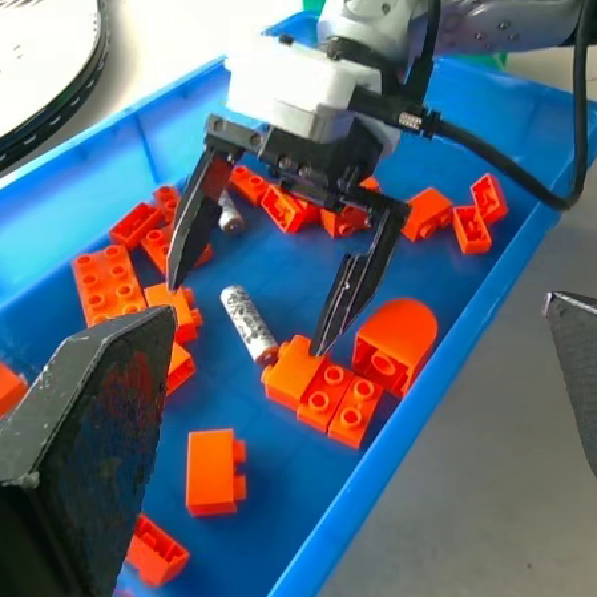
If I'm looking through this camera, how far away is the silver battery @ (249, 322)?
25.1 cm
For a 4.4 cm opening, is the orange brick @ (216, 491) narrow enough?
yep
Please compute the straight-line distance between the silver battery @ (249, 322) and the orange brick @ (216, 491).
8.2 cm
Looking at this picture, how long is the orange brick @ (216, 491)?
3.1 cm
